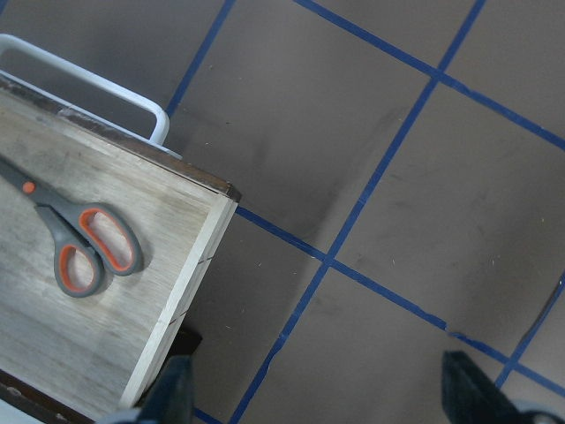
1. In the image from the wrist camera, what shift lines the gripper up on the scissors? A rough figure will do.
20 centimetres to the left and 3 centimetres up.
2. The scissors — how far ahead of the fingertips along the approach axis? A rough figure will do.
That'd be 20 centimetres.
